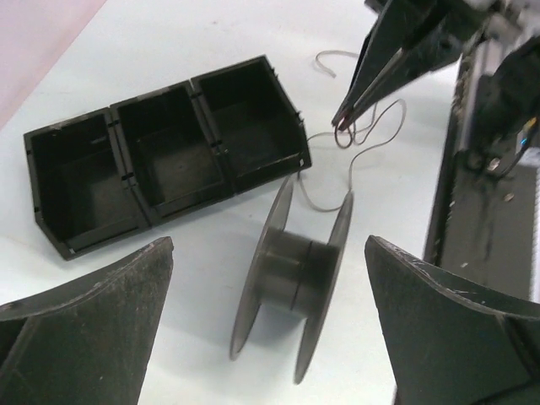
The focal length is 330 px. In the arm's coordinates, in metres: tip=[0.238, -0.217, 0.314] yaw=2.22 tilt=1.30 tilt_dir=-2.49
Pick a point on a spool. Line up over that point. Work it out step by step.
Spool: pixel (295, 270)
Spot straight below the gripper: (279, 302)
Offset right in the image ≈ 0.016 m
Offset up in the image ≈ 0.027 m
Image right, in the arm's axes = (cos(yaw), sin(yaw)) = (cos(2.22), sin(2.22)) = (-0.605, 0.797)
Image up, in the arm's axes = (-sin(yaw), cos(yaw)) = (-0.797, -0.605)
Move = offset right · image right + offset up · image up = 0.016 · (-0.605, 0.797) + 0.027 · (-0.797, -0.605) = (-0.031, -0.004) m
New position = tip + move = (0.238, -0.217) + (-0.031, -0.004) = (0.207, -0.221) m
Distance to move = √((-0.031)² + (-0.004)²) = 0.031 m
Lined up before the move (within 0.02 m)? 0.031 ≥ 0.02, so no
